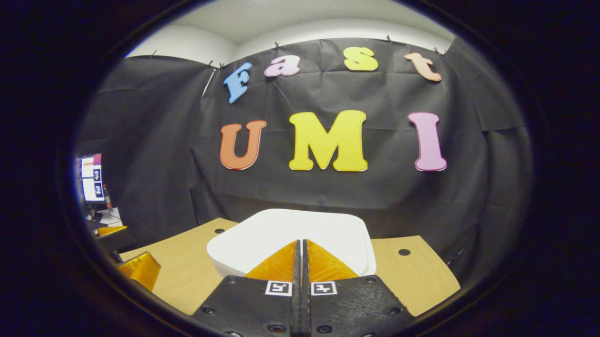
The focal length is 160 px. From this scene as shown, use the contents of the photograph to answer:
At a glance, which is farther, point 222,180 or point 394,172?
point 222,180

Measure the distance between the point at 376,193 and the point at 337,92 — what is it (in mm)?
561

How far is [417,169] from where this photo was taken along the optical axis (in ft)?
1.623

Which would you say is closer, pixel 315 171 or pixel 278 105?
pixel 315 171

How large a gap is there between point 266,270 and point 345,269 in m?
0.056

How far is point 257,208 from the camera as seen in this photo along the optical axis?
756mm

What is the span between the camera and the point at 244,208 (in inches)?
30.89

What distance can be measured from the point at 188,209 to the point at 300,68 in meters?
1.286

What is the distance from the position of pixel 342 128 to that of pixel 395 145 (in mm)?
244

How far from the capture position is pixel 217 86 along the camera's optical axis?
2.947ft

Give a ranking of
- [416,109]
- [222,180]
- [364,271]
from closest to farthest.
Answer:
[364,271]
[416,109]
[222,180]

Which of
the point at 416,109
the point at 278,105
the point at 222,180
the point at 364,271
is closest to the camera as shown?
the point at 364,271

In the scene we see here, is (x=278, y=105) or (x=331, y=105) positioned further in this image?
(x=278, y=105)

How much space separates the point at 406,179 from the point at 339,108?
0.466 meters

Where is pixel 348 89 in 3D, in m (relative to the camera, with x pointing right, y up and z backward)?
(0.232, 0.440, -0.625)

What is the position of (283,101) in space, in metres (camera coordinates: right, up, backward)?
(-0.087, 0.404, -0.731)

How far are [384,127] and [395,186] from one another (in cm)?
29.3

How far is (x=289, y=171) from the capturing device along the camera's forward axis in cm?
70.6

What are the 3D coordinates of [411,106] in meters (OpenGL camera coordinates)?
(0.511, 0.336, -0.503)

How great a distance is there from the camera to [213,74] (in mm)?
916

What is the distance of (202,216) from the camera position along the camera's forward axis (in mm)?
888

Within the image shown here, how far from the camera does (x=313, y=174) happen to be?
0.669 m

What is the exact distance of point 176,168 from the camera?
2.569ft
